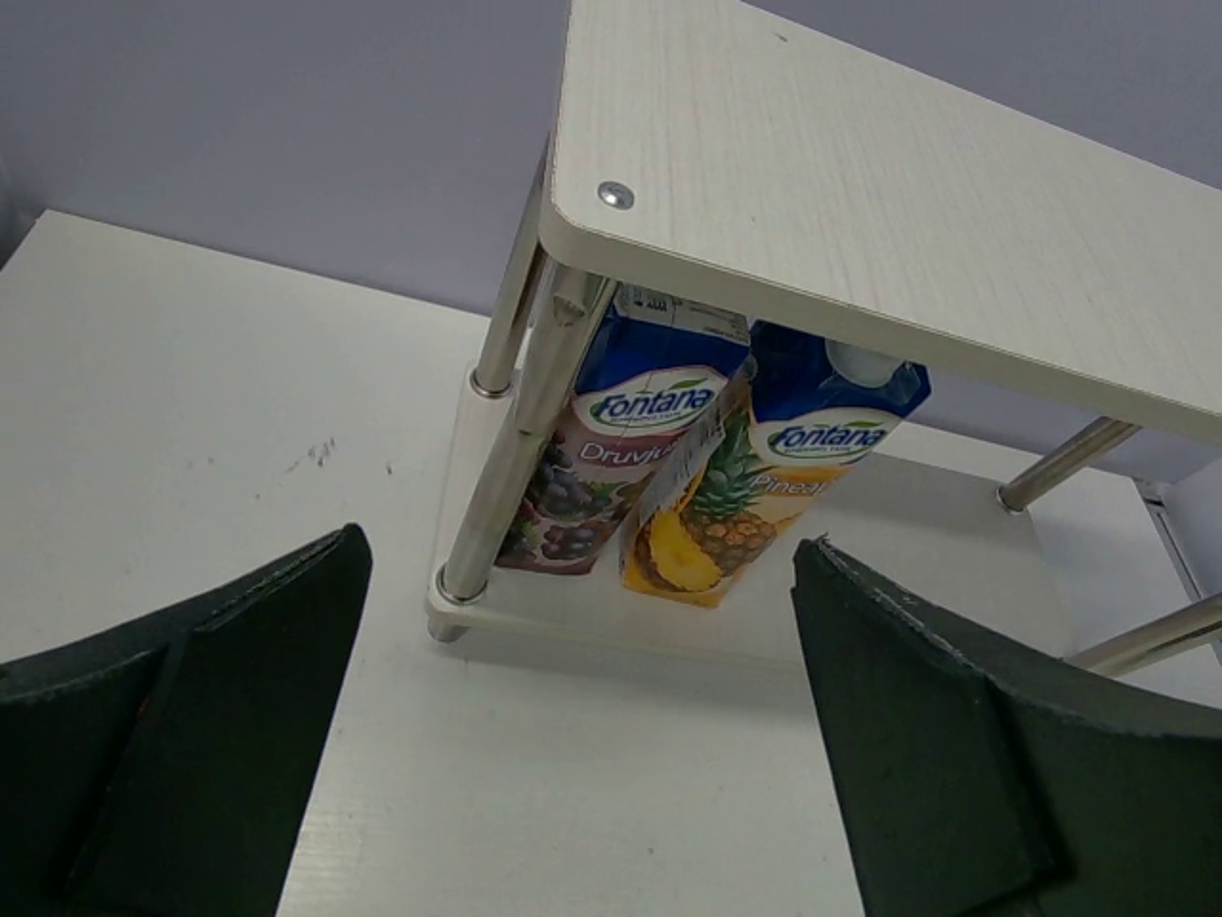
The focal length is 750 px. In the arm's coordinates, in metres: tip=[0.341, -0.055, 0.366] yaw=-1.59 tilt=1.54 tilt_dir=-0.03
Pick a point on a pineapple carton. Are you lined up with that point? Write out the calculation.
Pineapple carton: pixel (795, 421)
Going straight down, the gripper lands at: (391, 856)
Gap right in the picture ≈ 0.122 m
Gap up in the picture ≈ 0.141 m
Picture right, in the arm's axes = (cos(yaw), sin(yaw)) = (cos(-1.59), sin(-1.59)) = (-0.019, -1.000)
Picture up, in the arm's axes = (-sin(yaw), cos(yaw)) = (1.000, -0.019)
Move = gap right × picture right + gap up × picture up = 0.122 × (-0.019, -1.000) + 0.141 × (1.000, -0.019) = (0.139, -0.125) m
New position = tip + move = (0.341, -0.055) + (0.139, -0.125) = (0.480, -0.180) m
Length of the move = √(0.139² + (-0.125)²) = 0.187 m
Lined up (within 0.02 m)? 0.187 ≥ 0.02, so no
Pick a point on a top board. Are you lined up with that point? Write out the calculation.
Top board: pixel (825, 190)
Going straight down, the gripper lands at: (391, 856)
Gap right in the picture ≈ 0.087 m
Gap up in the picture ≈ 0.171 m
Picture right, in the arm's axes = (cos(yaw), sin(yaw)) = (cos(-1.59), sin(-1.59)) = (-0.019, -1.000)
Picture up, in the arm's axes = (-sin(yaw), cos(yaw)) = (1.000, -0.019)
Move = gap right × picture right + gap up × picture up = 0.087 × (-0.019, -1.000) + 0.171 × (1.000, -0.019) = (0.169, -0.090) m
New position = tip + move = (0.341, -0.055) + (0.169, -0.090) = (0.510, -0.145) m
Length of the move = √(0.169² + (-0.090)²) = 0.191 m
Lined up (within 0.02 m)? 0.191 ≥ 0.02, so no
